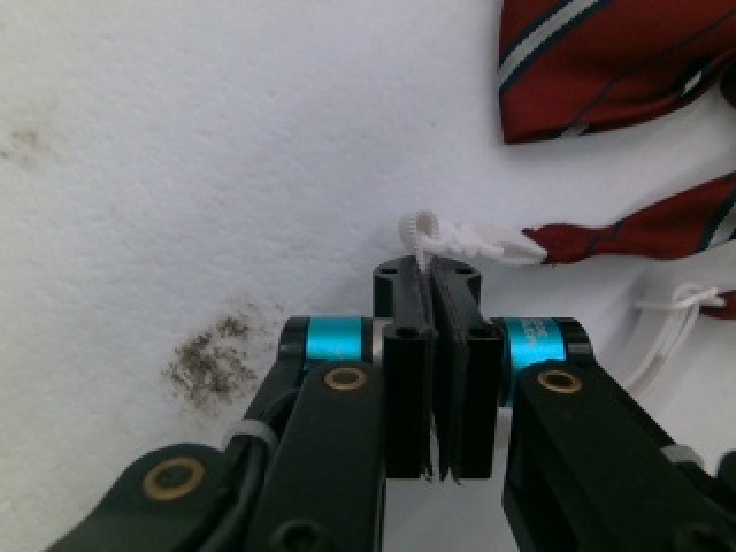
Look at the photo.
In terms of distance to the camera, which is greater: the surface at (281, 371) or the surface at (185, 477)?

I'd go with the surface at (281, 371).

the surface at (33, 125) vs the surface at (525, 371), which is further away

I'd go with the surface at (33, 125).

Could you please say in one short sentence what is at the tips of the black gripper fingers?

A white elastic loop is at the tips of the gripper fingers.

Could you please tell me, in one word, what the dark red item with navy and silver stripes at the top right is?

Necktie

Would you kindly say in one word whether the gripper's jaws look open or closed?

Closed

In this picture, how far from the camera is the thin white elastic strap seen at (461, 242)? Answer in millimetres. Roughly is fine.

97 mm.

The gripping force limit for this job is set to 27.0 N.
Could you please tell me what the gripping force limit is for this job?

27.0 N

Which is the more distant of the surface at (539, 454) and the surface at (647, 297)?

The more distant is the surface at (647, 297).

